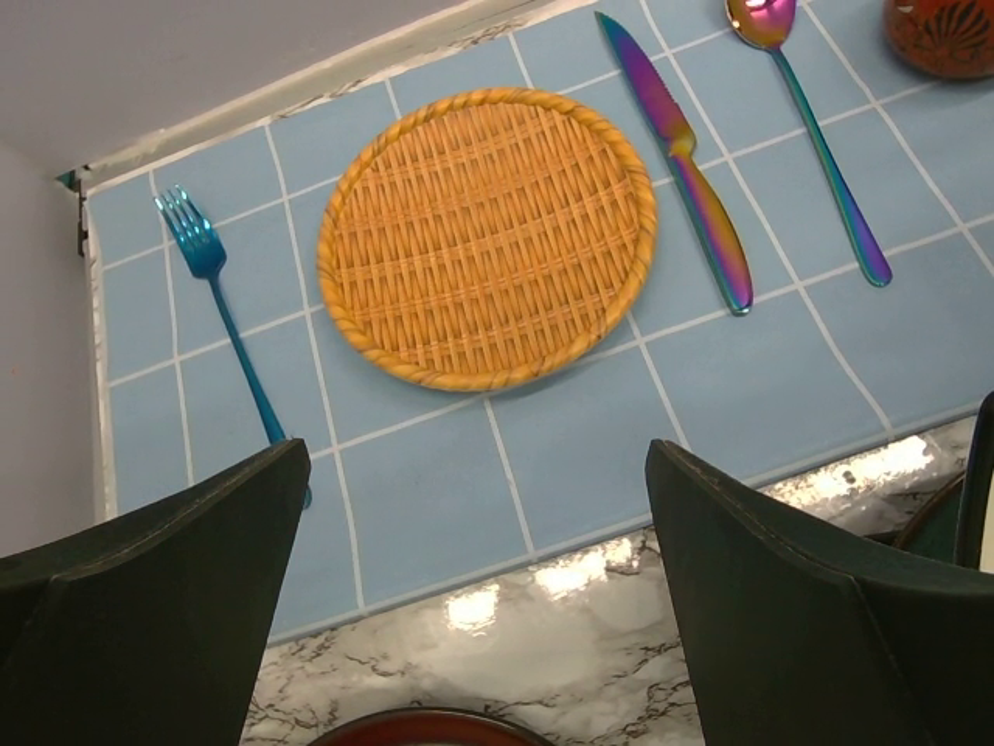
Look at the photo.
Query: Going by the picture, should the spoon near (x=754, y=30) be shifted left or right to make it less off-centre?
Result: left
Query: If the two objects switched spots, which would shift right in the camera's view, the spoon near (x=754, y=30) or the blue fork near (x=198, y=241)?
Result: the blue fork
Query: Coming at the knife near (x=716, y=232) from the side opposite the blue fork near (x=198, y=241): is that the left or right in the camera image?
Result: right
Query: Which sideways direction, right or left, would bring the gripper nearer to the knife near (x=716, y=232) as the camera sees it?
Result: right
